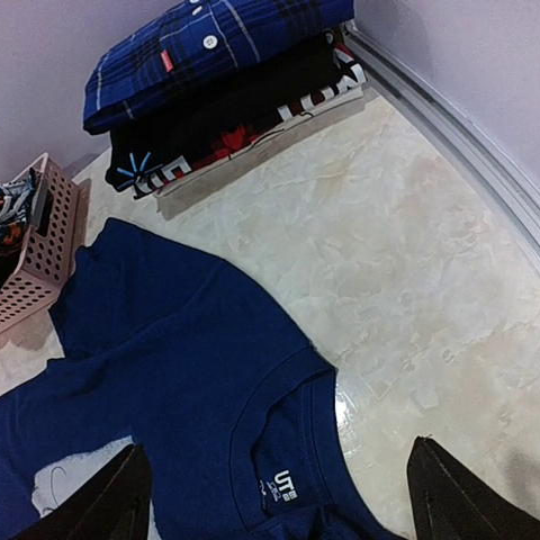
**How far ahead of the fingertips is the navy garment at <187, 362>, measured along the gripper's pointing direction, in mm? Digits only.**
191

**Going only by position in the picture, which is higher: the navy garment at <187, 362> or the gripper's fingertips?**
the navy garment at <187, 362>

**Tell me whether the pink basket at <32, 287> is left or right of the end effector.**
left

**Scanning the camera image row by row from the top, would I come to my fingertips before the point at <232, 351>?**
no

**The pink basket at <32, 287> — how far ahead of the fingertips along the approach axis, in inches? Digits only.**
11.5

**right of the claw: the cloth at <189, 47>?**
no

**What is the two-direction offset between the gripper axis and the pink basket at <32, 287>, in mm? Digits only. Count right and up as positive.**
(-293, -100)

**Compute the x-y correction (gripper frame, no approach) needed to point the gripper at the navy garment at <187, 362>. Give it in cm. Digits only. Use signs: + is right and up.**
(-7.5, -11.7)

